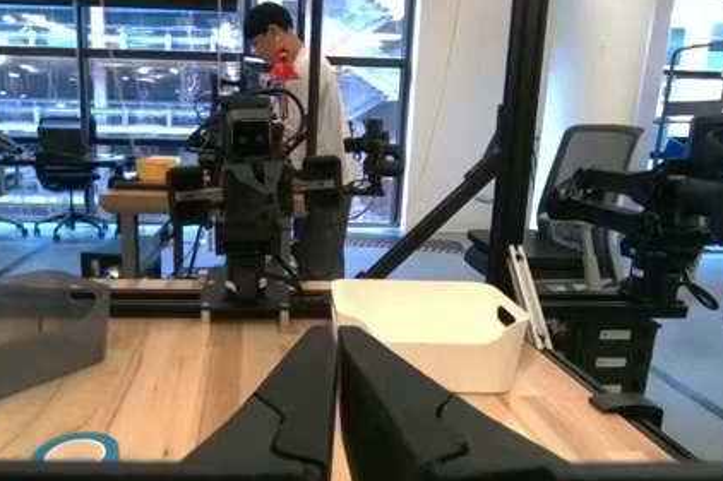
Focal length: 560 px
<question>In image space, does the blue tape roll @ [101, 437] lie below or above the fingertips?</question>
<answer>below</answer>
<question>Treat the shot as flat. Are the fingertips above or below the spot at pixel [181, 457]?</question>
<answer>above</answer>
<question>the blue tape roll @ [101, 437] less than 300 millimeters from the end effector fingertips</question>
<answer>no</answer>
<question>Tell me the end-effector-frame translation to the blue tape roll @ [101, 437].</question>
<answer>164 millimeters left, 245 millimeters down, 281 millimeters forward</answer>
